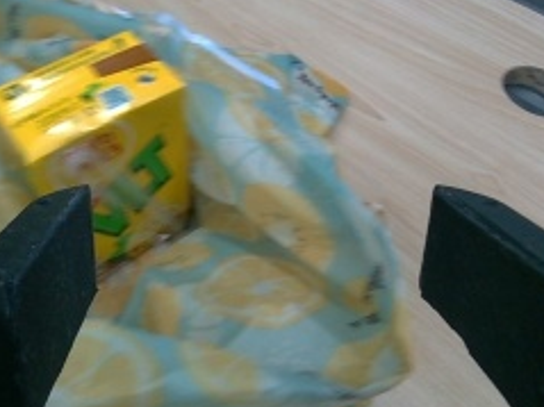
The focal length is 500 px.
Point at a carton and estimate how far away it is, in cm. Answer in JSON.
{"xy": [92, 133], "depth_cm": 17.2}
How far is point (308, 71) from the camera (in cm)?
30.3
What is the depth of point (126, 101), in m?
0.18
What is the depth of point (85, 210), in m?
0.09
